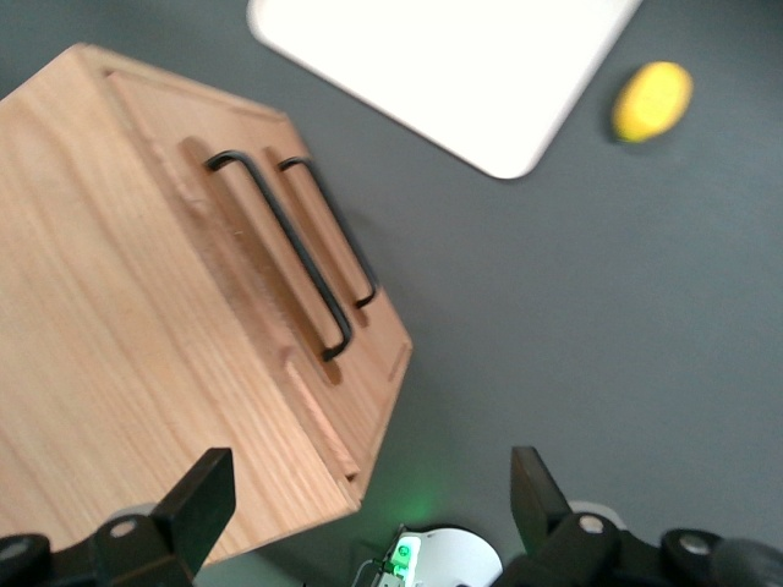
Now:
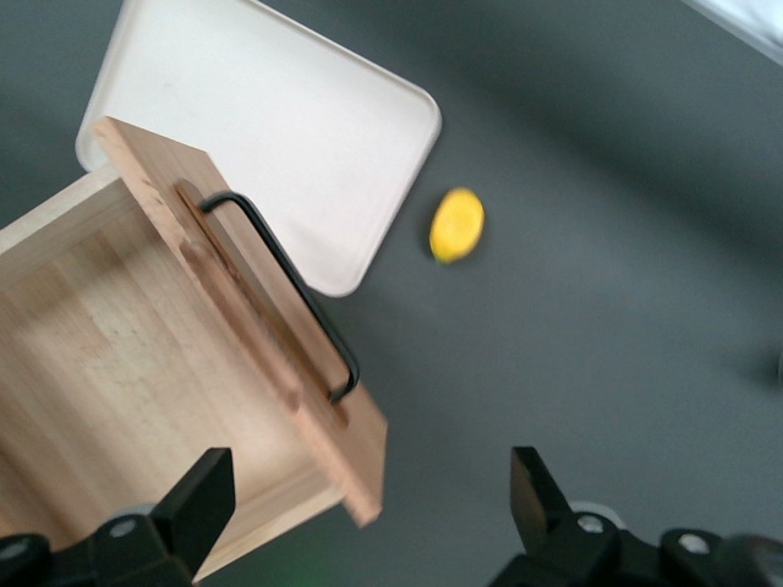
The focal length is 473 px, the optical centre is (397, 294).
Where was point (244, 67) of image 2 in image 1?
out of view
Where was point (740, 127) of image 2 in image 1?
out of view
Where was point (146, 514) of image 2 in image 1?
on the gripper
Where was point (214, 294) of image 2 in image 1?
moved
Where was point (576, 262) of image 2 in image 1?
out of view
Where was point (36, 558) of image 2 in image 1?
on the gripper
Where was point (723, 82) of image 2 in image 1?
out of view
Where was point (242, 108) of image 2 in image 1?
out of view
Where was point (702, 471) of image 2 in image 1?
out of view
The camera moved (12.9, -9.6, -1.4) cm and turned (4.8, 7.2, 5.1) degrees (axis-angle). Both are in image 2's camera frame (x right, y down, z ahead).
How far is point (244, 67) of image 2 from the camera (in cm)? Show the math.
Match in image 1: out of view, so can't triangulate
Estimated depth: about 55.5 cm
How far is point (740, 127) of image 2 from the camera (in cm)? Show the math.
Match in image 1: out of view, so can't triangulate
Estimated depth: about 55.7 cm
